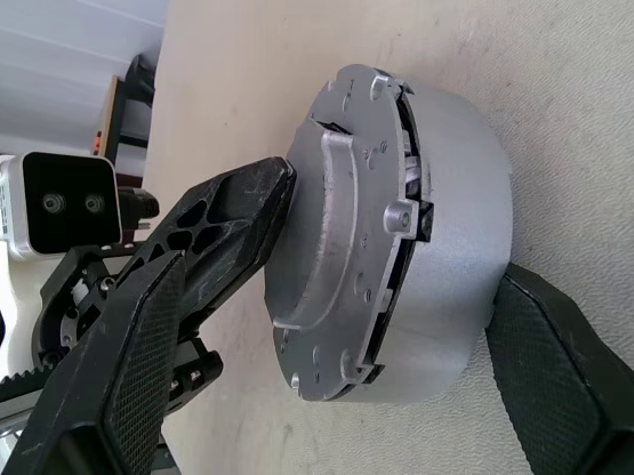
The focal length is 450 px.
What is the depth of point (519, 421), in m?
0.077
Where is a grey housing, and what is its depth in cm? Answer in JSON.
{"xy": [446, 224], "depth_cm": 8.5}
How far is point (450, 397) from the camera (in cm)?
11.4
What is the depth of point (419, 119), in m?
0.093
